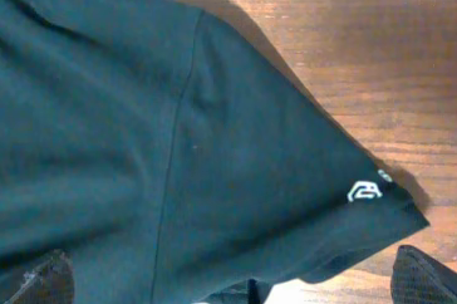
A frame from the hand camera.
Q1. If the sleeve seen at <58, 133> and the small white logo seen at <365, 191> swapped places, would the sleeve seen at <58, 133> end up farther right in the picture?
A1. yes

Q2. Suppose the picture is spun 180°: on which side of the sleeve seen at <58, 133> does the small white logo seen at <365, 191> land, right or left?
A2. left

